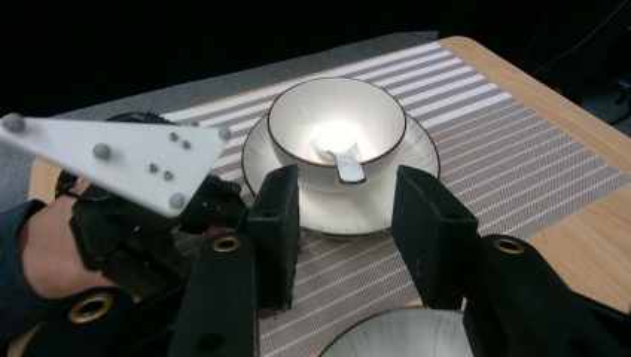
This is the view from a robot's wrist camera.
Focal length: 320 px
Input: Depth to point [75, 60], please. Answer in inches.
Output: ~42.3in
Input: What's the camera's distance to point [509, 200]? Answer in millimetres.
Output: ~302mm
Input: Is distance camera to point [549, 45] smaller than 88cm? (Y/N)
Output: N
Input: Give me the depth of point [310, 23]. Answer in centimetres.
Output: ~130.0cm
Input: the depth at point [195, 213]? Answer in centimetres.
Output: ~21.5cm
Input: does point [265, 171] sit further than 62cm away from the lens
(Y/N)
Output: N
